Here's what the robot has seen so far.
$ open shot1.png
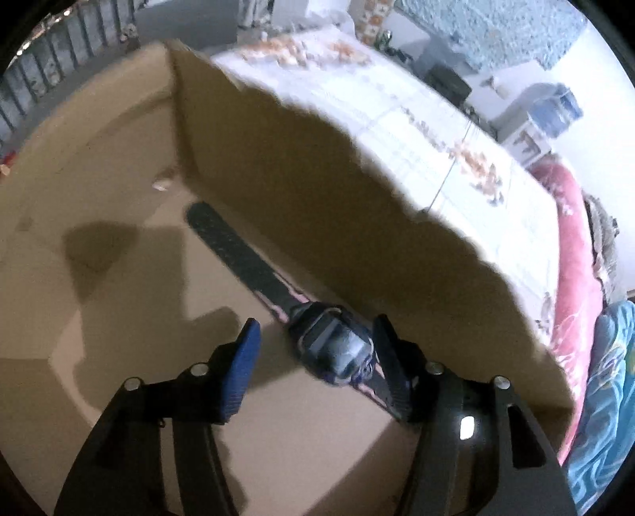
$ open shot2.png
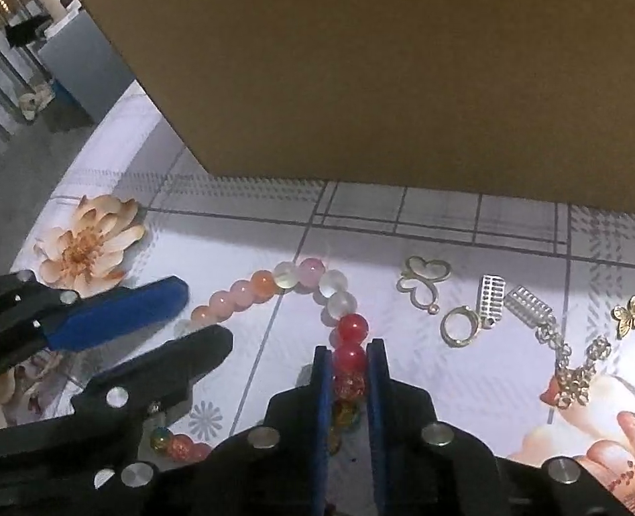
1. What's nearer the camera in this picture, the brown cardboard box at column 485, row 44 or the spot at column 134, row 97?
Pretty sure it's the brown cardboard box at column 485, row 44.
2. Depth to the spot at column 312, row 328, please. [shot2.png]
About 137 mm from the camera.
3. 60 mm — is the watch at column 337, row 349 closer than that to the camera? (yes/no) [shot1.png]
no
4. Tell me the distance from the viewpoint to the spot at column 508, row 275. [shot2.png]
Approximately 122 mm.
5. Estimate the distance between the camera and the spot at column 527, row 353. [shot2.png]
That's 108 mm.
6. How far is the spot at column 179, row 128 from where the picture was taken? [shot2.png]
That's 166 mm.
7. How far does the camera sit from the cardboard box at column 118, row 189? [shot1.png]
About 107 mm from the camera.
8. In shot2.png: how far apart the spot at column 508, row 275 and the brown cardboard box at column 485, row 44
~72 mm
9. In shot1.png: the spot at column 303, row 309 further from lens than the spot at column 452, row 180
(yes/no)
no
